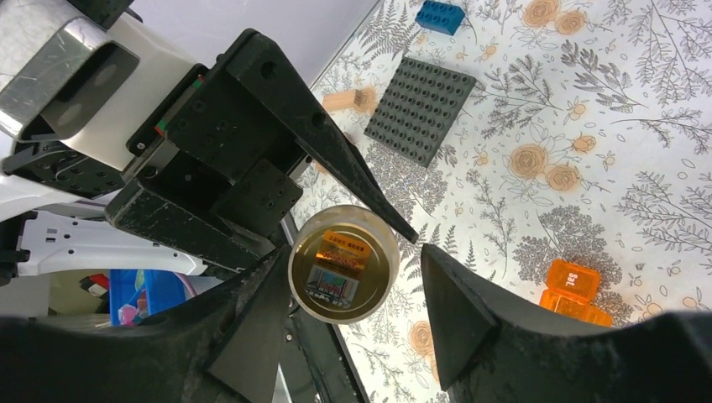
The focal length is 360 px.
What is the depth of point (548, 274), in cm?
34.5
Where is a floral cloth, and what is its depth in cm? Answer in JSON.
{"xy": [567, 176], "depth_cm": 37.1}
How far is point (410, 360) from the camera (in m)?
0.443
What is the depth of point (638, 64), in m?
0.350
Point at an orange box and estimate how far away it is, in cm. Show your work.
Location: (572, 279)
Edges: (567, 296), (577, 266)
Apparent size = sqrt((577 - 567)^2 + (296 - 266)^2) = 32 px
Physical size: about 2.9 cm
Distance = focal length * physical size / apparent size = 360 * 2.9 / 32 = 32.6 cm
